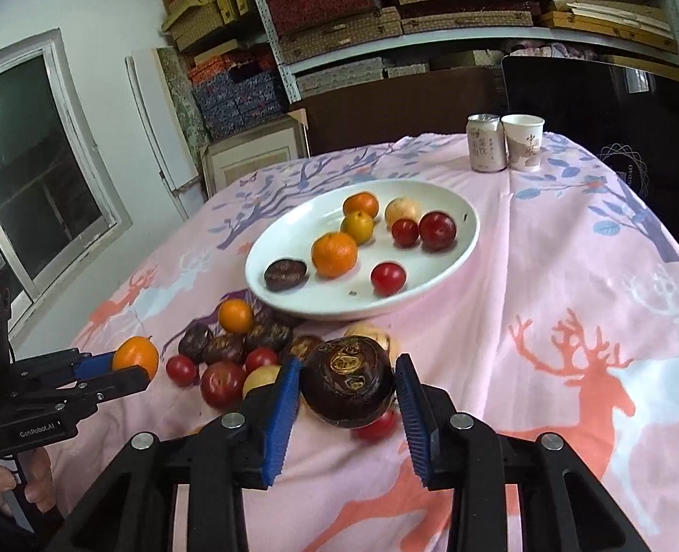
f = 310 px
i need the depth for the drink can at column 486, row 143
Measure in cm. Round it. Write numbers in words. Forty-two centimetres.
Distance, the paper cup at column 523, row 141 to the drink can at column 486, row 143 (cm)? Round it. Write numbers in words. Six centimetres.
Guess how far the paper cup at column 523, row 141 is from the lens. Measure in cm. Round it. Write numbers in words. Thirty-nine centimetres.
Which of the surface at column 295, row 338 and the surface at column 568, row 415 is at the front, depth-wise? The surface at column 568, row 415.
